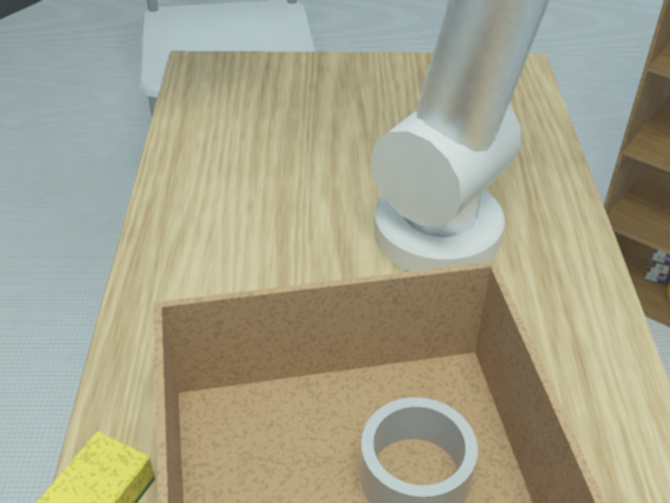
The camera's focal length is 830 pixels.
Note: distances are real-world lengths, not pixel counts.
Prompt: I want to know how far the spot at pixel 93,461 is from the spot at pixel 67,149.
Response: 205.9 centimeters.

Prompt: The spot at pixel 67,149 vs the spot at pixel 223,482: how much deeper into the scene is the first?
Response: 187.7 centimeters.

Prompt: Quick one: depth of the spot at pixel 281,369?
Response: 78.3 centimeters.

